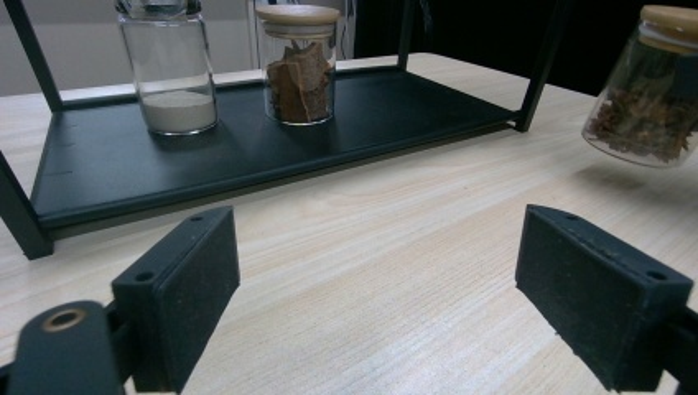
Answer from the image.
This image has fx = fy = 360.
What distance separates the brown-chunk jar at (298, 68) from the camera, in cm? Approx. 28.6 cm.
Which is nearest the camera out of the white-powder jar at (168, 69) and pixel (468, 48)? The white-powder jar at (168, 69).
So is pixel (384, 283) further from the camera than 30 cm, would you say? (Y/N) N.
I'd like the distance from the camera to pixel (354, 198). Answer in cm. Approx. 23.8 cm.
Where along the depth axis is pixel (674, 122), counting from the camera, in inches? Approx. 8.5 in.
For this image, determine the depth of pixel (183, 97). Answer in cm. Approx. 26.7 cm.
